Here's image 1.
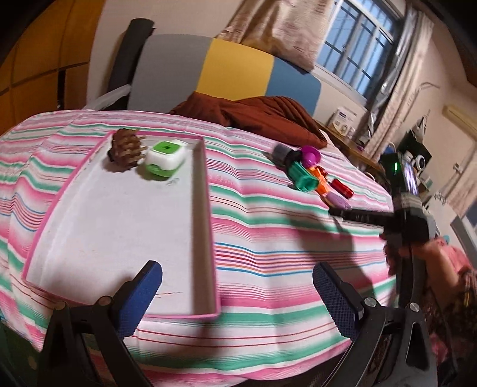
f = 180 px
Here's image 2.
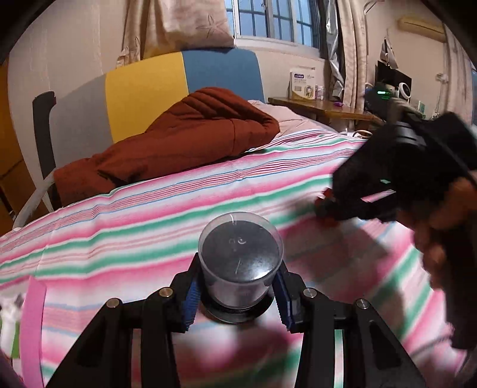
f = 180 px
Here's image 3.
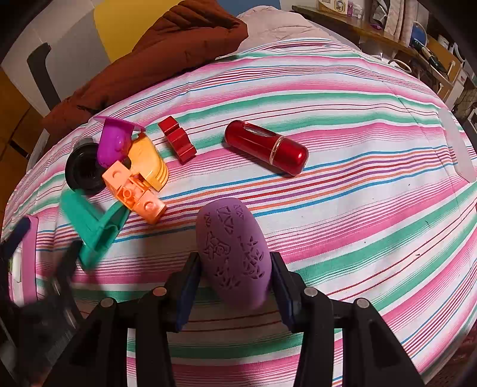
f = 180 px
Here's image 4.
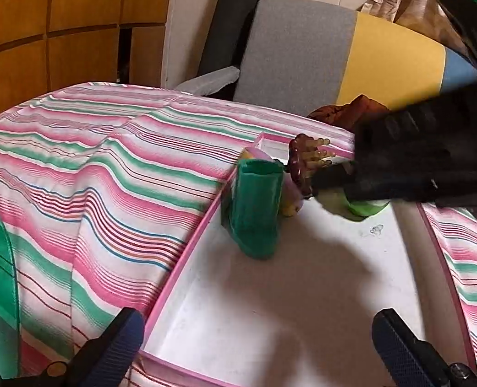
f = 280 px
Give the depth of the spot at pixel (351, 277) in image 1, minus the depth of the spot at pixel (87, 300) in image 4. 79 millimeters
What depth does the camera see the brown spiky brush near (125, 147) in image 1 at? 216 millimeters
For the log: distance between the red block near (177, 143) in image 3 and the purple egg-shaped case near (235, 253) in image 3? 106 millimeters
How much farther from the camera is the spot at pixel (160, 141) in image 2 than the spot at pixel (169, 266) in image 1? 133 millimeters
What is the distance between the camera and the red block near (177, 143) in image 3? 145 millimeters
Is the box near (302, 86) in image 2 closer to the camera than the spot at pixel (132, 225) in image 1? no
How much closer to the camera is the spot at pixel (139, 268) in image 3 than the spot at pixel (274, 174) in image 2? 155 millimeters
